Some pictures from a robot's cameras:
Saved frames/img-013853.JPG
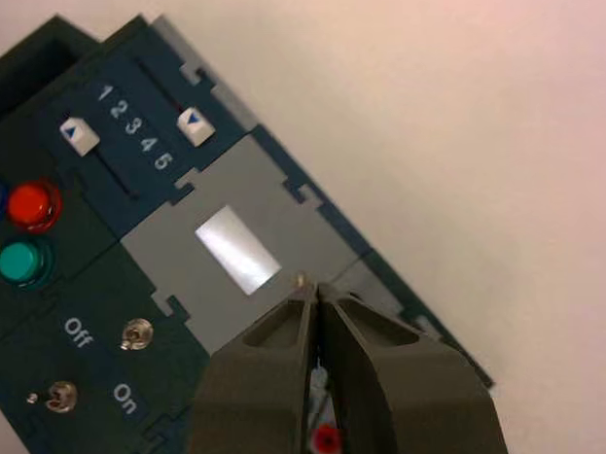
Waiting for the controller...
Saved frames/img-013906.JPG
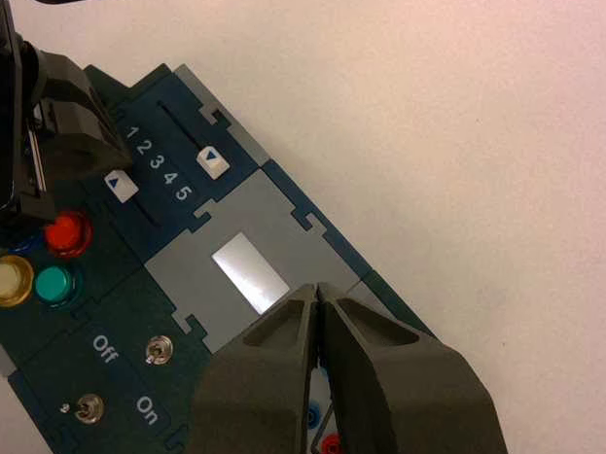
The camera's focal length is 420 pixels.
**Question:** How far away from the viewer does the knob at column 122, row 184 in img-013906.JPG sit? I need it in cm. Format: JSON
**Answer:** {"answer_cm": 27.1}

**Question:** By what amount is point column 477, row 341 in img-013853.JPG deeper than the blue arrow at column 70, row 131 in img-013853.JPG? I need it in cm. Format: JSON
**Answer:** {"answer_cm": 7.2}

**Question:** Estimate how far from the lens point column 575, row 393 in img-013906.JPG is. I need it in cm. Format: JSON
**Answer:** {"answer_cm": 31.3}

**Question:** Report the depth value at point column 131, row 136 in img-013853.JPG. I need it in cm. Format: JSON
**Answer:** {"answer_cm": 24.4}

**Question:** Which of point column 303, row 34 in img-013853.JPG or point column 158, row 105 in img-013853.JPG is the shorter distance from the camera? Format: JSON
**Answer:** {"answer": "point column 158, row 105 in img-013853.JPG"}

